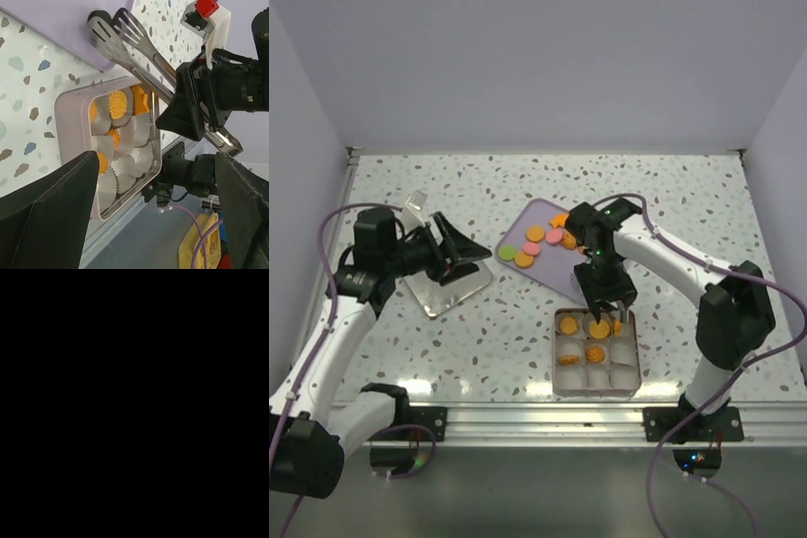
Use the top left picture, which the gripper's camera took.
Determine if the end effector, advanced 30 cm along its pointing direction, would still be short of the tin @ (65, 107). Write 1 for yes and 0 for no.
0
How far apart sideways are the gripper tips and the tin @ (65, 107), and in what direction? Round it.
Left 13 cm
